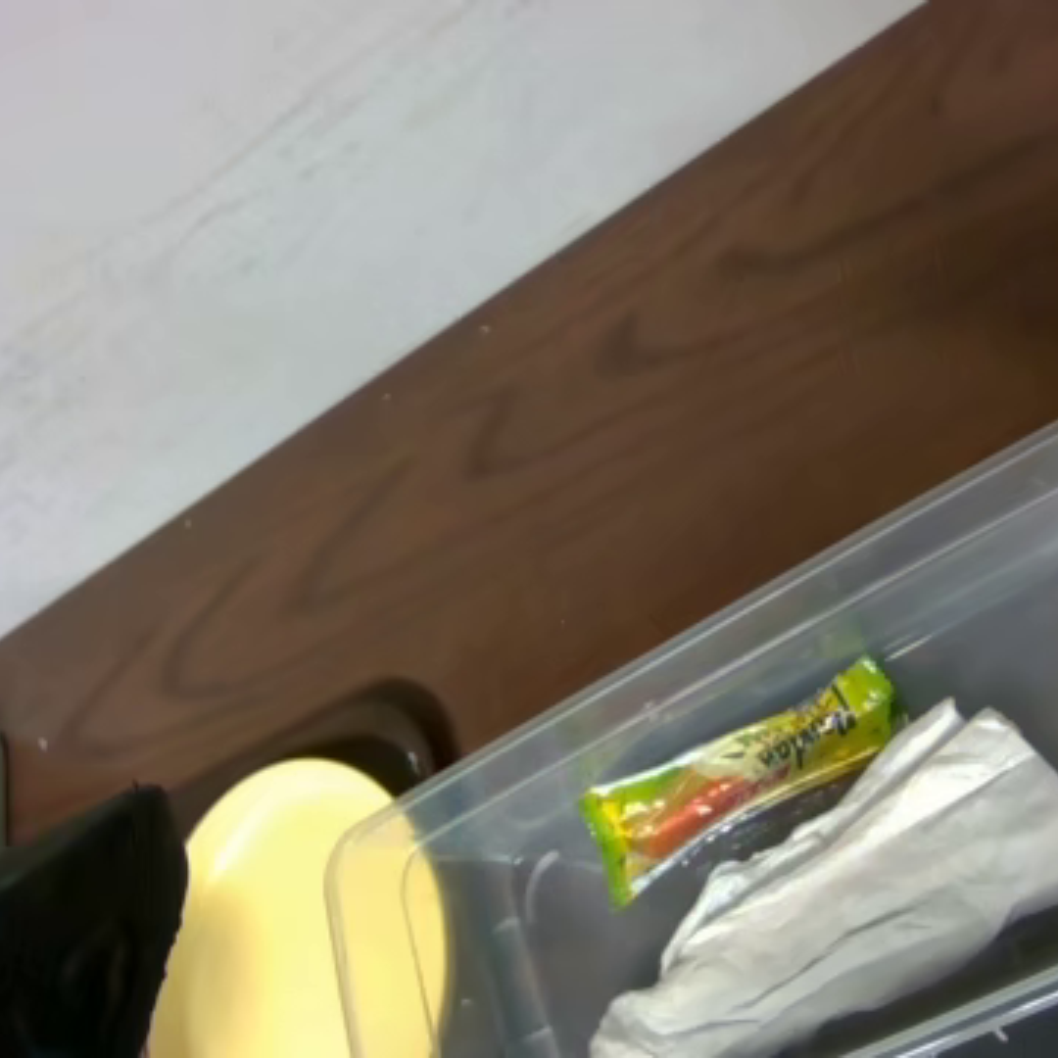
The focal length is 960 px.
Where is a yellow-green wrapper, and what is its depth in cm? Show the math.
Position in the image: (653, 809)
Edge pixels: (601, 850), (888, 683)
Span in pixels = √((888 − 601)² + (850 − 683)²) = 332 px
Physical span ≈ 12.6 cm
Depth = focal length × physical span / span in pixels = 960 × 12.6 / 332 = 36.4 cm
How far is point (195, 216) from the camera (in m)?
0.437
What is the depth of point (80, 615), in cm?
63.0
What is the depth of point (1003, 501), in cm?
32.0
